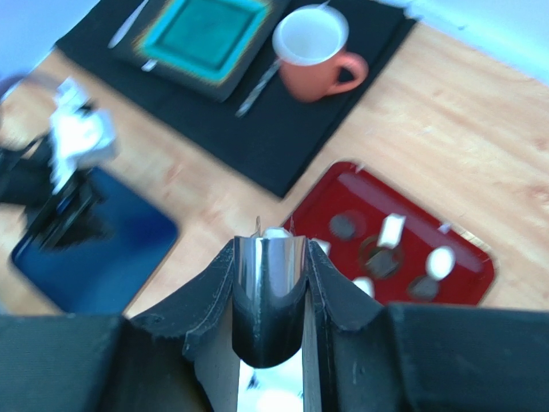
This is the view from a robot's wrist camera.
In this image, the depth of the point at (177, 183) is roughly 52 cm.
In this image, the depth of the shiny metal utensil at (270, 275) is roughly 11 cm.
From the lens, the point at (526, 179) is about 48 cm away.
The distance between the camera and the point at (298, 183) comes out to 50 cm.
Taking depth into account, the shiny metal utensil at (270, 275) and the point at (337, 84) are 47 cm apart.
